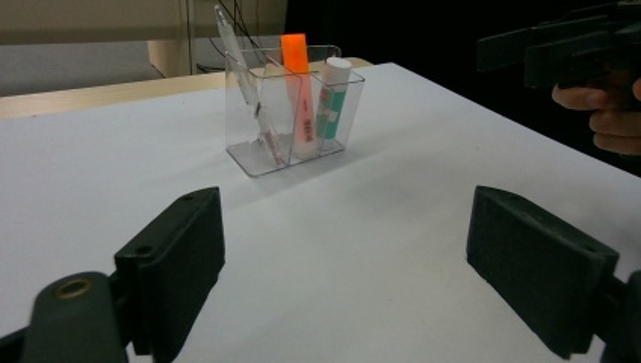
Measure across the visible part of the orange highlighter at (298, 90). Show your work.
Actual size ≈ 12.1 cm
Edge pixels: (292, 33), (306, 158)
Apparent size = √((306 - 292)² + (158 - 33)²) = 126 px
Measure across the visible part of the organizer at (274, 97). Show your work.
Actual size ≈ 13.2 cm
Edge pixels: (226, 111), (356, 111)
Apparent size = 356 - 226 = 130 px
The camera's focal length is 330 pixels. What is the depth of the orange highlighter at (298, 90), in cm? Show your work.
Distance from the camera = focal length × actual size / apparent size = 330 × 12.1 / 126 = 31.7 cm
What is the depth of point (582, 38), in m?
0.182
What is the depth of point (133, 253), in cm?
6.5
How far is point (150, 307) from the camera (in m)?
0.065
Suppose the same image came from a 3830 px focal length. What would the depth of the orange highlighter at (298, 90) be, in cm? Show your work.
Distance from the camera = focal length × actual size / apparent size = 3830 × 12.1 / 126 = 367.8 cm
